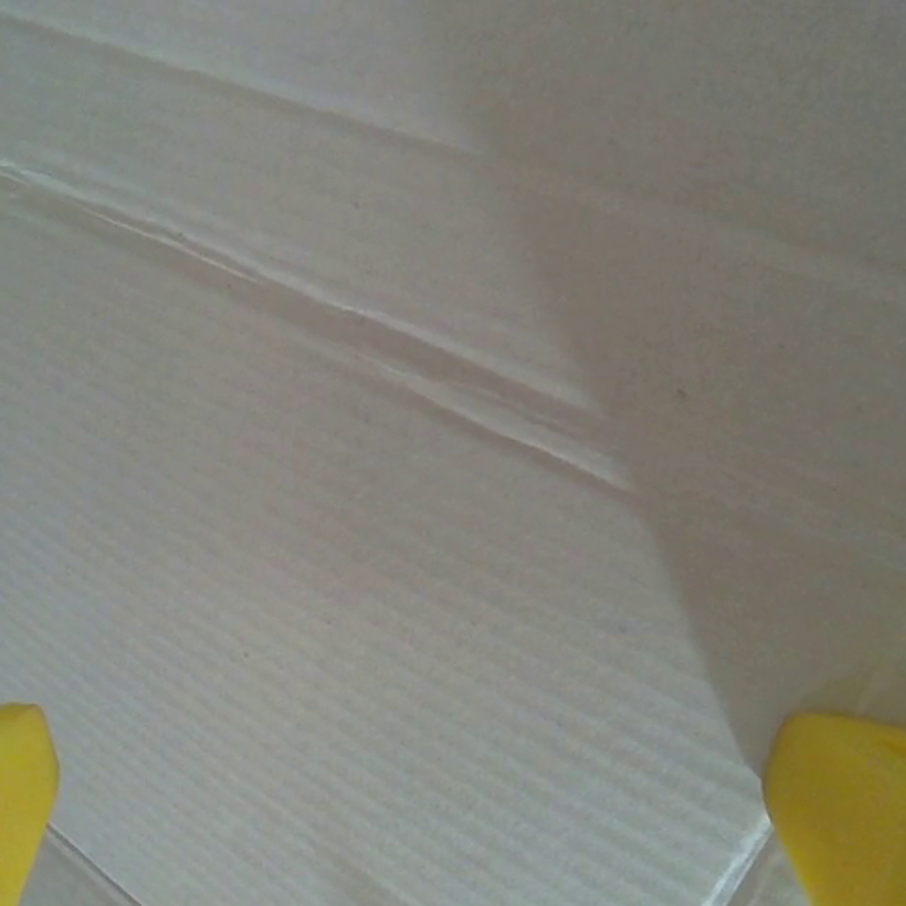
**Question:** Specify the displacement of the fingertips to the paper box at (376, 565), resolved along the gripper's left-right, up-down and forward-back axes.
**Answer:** Left 7 millimeters, up 8 millimeters, forward 29 millimeters.

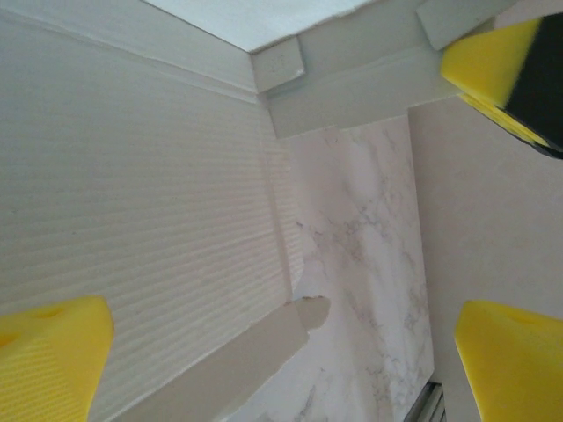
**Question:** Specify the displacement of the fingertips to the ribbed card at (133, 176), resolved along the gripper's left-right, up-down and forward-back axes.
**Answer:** Left 58 millimeters, up 19 millimeters, forward 51 millimeters.

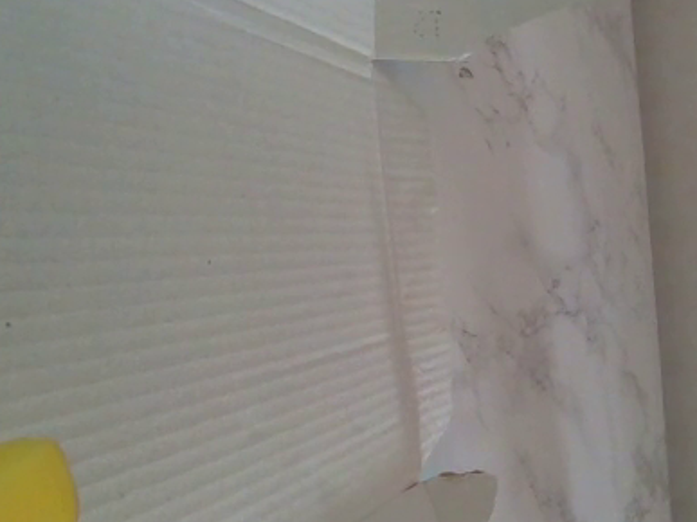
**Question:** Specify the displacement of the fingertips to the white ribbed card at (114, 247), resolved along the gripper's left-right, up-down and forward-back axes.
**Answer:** Left 56 millimeters, up 12 millimeters, forward 42 millimeters.

